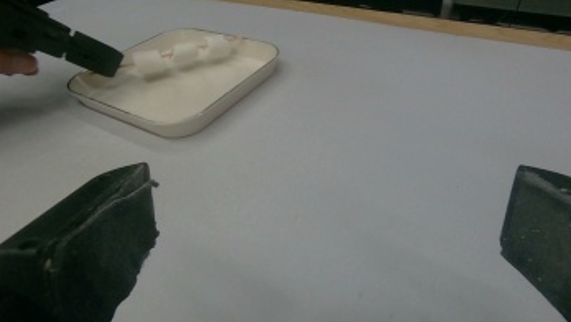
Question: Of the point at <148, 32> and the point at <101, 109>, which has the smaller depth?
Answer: The point at <101, 109>

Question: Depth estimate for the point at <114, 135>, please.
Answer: 28.2 cm

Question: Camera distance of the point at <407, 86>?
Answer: 30.8 cm

